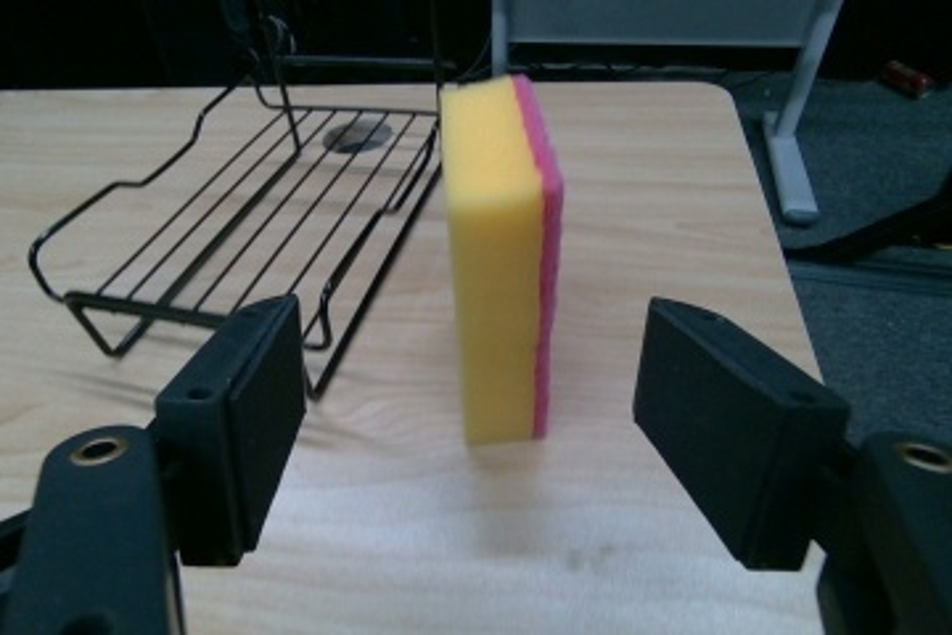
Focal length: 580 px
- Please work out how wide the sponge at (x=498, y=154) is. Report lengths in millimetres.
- The sponge at (x=498, y=154): about 28 millimetres.
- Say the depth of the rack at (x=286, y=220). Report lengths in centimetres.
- Depth: 33.8 centimetres.
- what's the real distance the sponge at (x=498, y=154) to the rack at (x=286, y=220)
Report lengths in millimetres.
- I'd say 211 millimetres.
